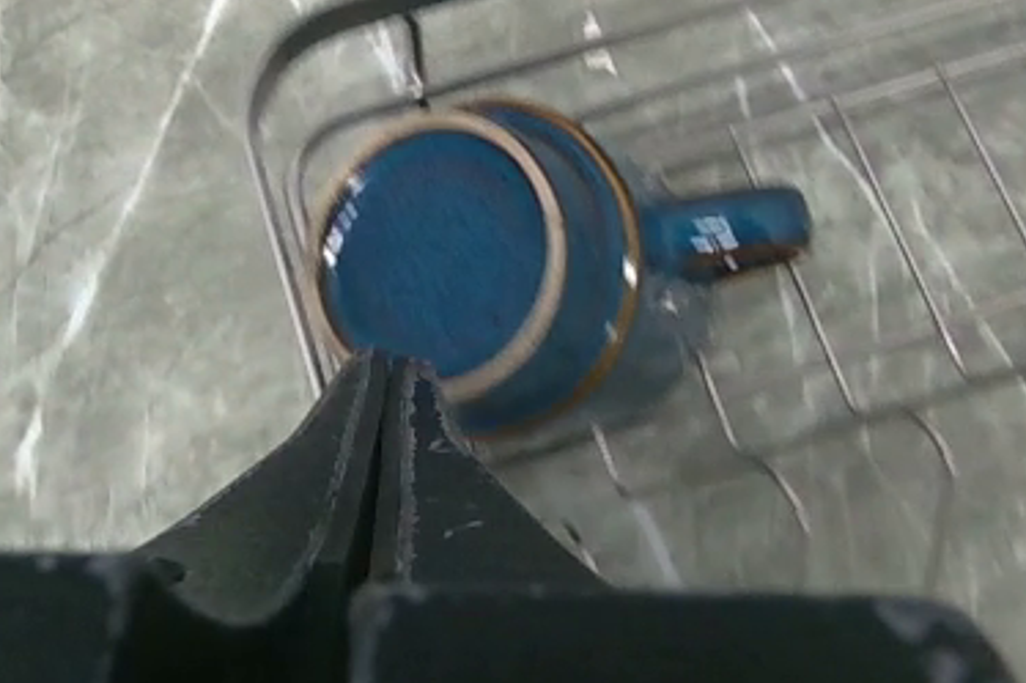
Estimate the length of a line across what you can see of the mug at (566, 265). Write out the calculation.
Real span ≈ 5.1 cm
Edges: (457, 108), (626, 351)
Span in pixels = √((626 − 457)² + (351 − 108)²) = 296 px
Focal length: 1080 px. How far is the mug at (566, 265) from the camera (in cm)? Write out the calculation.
Depth = focal length × real span / span in pixels = 1080 × 5.1 / 296 = 18.6 cm
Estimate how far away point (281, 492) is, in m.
0.094
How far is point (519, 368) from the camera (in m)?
0.176
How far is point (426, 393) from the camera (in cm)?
12.7
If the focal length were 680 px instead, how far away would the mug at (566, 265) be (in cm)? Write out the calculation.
Depth = focal length × real span / span in pixels = 680 × 5.1 / 296 = 11.7 cm
